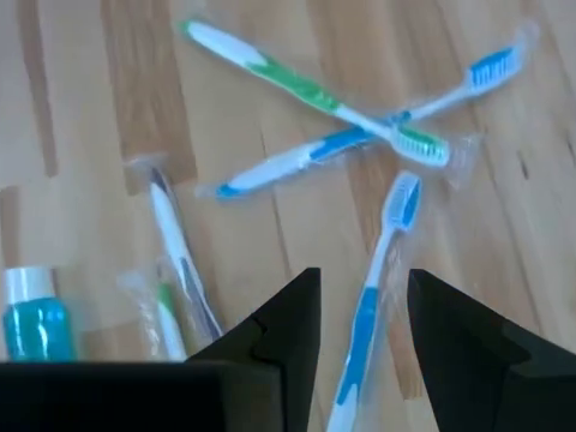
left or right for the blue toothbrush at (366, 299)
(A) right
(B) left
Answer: (A)
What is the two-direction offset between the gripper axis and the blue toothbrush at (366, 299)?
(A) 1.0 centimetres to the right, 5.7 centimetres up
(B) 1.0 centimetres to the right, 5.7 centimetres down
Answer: (B)
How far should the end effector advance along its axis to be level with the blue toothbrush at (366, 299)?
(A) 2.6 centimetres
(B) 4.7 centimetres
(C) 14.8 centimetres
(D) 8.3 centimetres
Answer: (D)
